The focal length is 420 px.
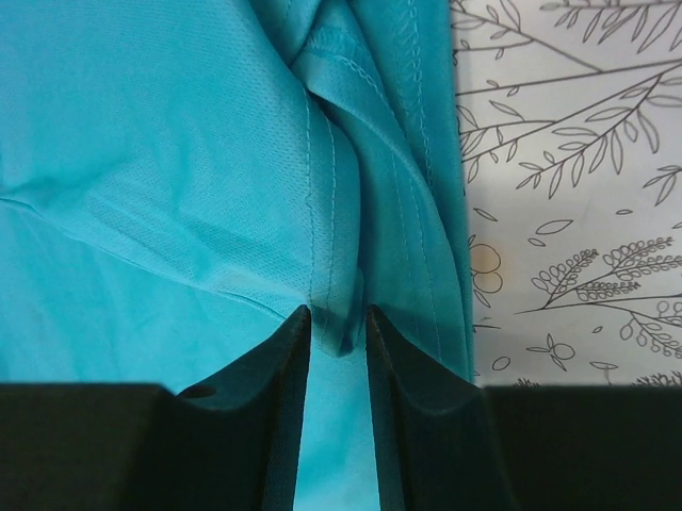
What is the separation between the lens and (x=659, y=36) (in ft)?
0.28

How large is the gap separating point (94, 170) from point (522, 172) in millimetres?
189

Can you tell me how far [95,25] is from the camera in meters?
0.16

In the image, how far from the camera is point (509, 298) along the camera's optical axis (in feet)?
0.41

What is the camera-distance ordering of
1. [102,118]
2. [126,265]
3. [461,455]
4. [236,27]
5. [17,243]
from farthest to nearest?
[17,243] → [126,265] → [102,118] → [236,27] → [461,455]

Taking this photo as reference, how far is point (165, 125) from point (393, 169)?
0.316 feet

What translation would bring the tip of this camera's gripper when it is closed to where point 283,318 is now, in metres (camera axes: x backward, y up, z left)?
(-0.021, -0.005, 0.022)

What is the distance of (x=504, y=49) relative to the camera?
0.10 meters

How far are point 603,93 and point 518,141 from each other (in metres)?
0.02

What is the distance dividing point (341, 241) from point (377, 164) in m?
0.03

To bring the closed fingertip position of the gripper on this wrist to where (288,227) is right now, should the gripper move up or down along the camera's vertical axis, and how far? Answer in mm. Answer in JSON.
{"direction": "up", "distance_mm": 30}

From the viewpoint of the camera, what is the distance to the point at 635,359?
11.4cm

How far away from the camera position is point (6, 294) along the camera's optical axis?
0.32 m

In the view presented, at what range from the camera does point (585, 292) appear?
0.11m

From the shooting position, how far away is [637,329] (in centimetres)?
11.1

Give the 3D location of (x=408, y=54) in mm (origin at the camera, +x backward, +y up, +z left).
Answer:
(-111, 55, -18)

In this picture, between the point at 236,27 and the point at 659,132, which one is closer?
the point at 659,132

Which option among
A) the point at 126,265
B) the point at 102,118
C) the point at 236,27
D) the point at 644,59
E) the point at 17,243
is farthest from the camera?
the point at 17,243

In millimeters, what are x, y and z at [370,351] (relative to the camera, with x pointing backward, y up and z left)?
(-127, -28, -9)

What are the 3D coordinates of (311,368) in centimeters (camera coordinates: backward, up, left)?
(-17.6, -4.6, 1.2)

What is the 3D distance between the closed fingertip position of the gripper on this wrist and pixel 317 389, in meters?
0.05

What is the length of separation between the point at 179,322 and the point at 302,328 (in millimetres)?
130

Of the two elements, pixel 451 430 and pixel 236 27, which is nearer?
pixel 451 430

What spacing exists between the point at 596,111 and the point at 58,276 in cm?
31.7

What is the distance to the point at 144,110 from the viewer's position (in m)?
0.17

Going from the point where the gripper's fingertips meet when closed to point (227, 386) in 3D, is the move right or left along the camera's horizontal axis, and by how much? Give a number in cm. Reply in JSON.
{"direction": "left", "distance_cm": 2.0}

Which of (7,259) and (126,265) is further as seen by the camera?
(7,259)
